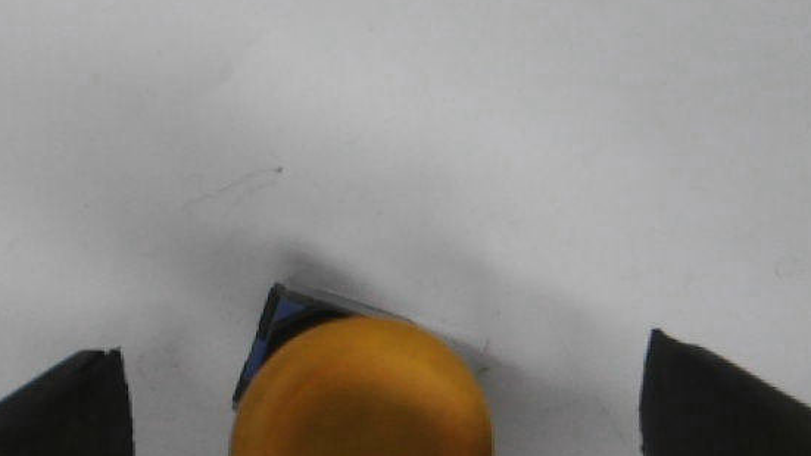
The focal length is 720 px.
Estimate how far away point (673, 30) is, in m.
0.190
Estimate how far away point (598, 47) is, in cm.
18.7
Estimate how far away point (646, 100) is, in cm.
18.9
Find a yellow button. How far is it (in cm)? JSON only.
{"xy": [362, 442], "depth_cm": 10.3}
